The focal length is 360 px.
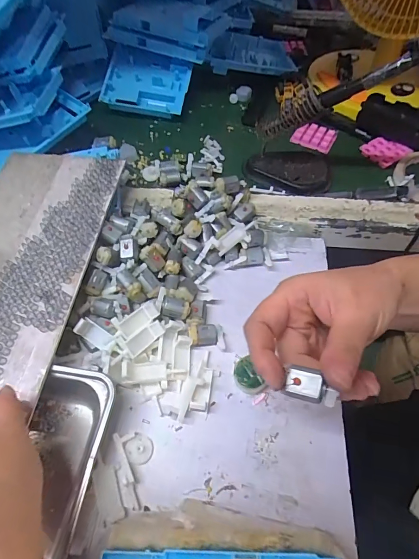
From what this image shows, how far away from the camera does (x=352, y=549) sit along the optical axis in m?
0.276

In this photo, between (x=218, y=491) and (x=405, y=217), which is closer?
(x=218, y=491)

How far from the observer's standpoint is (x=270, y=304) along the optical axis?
0.772 ft

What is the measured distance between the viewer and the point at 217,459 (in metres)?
0.312

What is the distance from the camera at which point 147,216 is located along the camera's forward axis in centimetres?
41.7

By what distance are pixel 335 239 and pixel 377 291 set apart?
0.762 ft

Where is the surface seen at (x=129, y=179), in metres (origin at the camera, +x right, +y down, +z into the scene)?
(-0.110, -0.137, 0.490)

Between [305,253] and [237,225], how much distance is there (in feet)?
0.292

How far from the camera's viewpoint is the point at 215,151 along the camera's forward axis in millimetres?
517

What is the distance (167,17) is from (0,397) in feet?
1.790

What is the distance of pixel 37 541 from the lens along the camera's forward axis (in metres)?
0.189

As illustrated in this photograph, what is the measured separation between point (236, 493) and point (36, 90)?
0.563 metres

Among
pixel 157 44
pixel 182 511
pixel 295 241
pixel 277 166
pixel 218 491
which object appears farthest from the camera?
pixel 157 44

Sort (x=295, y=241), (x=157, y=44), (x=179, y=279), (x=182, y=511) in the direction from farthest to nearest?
(x=157, y=44)
(x=295, y=241)
(x=179, y=279)
(x=182, y=511)

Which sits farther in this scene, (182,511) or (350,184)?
(350,184)

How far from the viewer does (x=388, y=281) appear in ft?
0.825

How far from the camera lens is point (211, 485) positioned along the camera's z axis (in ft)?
0.988

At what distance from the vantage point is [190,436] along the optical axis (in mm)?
322

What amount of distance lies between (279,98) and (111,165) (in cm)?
32.4

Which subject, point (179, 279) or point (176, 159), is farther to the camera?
point (176, 159)

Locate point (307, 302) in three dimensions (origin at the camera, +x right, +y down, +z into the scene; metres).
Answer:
(0.066, 0.015, 0.240)

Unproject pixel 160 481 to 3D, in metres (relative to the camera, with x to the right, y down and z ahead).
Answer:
(-0.042, 0.171, 0.302)

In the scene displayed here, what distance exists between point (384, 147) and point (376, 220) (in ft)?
0.498
